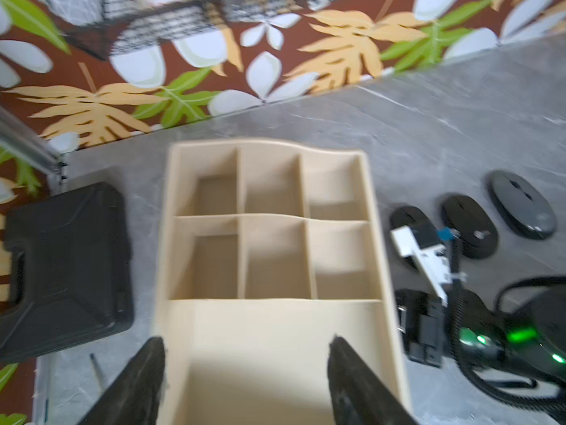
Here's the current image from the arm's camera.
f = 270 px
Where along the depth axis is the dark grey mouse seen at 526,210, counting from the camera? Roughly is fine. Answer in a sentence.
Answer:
The picture puts the dark grey mouse seen at 526,210 at a depth of 41 centimetres.
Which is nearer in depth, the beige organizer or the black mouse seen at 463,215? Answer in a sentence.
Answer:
Of the two, the beige organizer and the black mouse seen at 463,215, the one nearest the camera is the beige organizer.
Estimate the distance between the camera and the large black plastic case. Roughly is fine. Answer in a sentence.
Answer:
The z-distance from the camera to the large black plastic case is 44 centimetres.
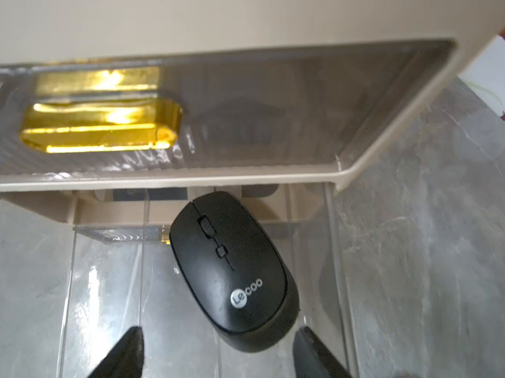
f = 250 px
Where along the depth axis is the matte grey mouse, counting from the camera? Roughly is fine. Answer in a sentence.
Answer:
The picture puts the matte grey mouse at a depth of 15 centimetres.
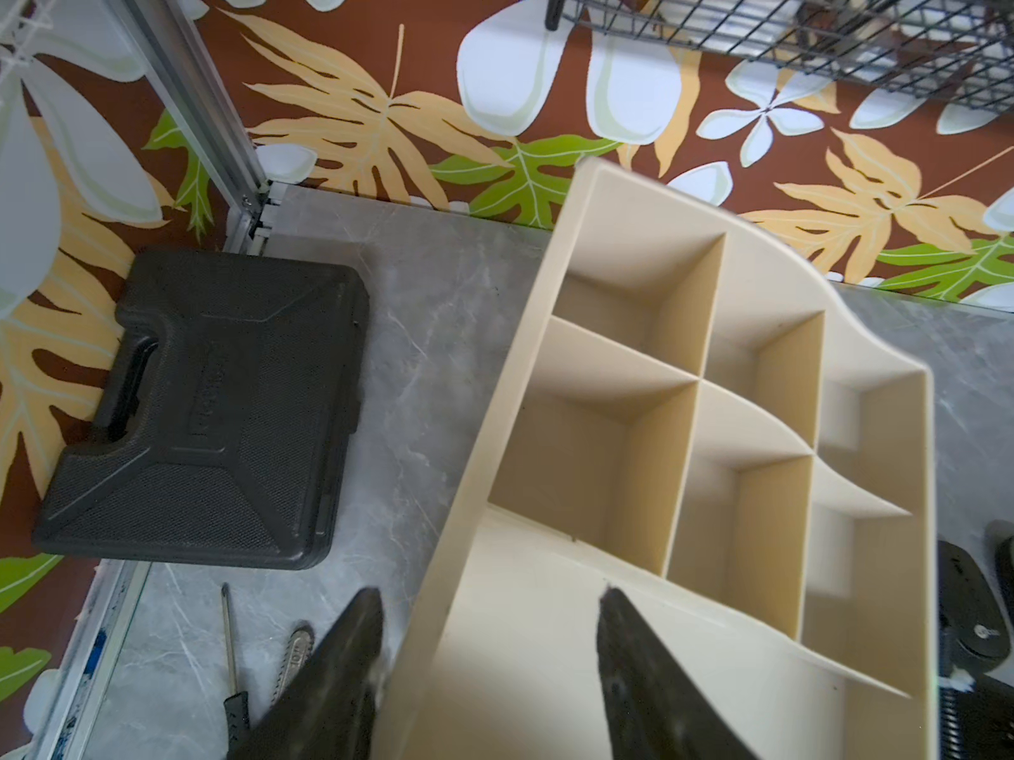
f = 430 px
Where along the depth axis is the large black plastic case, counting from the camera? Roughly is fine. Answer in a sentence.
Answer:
The picture puts the large black plastic case at a depth of 30 centimetres.
